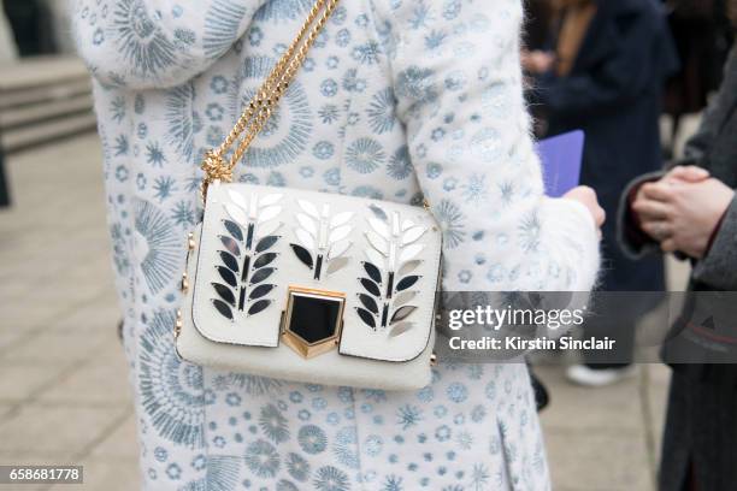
Range to the black enamel clasp detail near (312, 320)?
1) 0.69 m 2) 1.26 m 3) 0.38 m
2

The handbag flap near (317, 267) is how far from the camera?
1) 2.25 m 2) 1.26 m 3) 4.03 m 4) 7.21 m
2

Find the depth of point (709, 272).
1) 0.73 m 2) 1.54 m
2

Is the purple folder near (561, 161) nearer to the point the photo was taken from than point (434, 202)?
1) No 2) Yes
1

distance from camera to point (499, 75)?
1) 0.51 m 2) 0.80 m 3) 0.33 m 4) 1.23 m
4

Depth estimate for point (265, 219), please.
1) 1.26 m 2) 0.72 m
1

How distant is point (434, 202) from the black enamel clasp detail near (312, 320)?
1) 0.15 m 2) 0.07 m
1

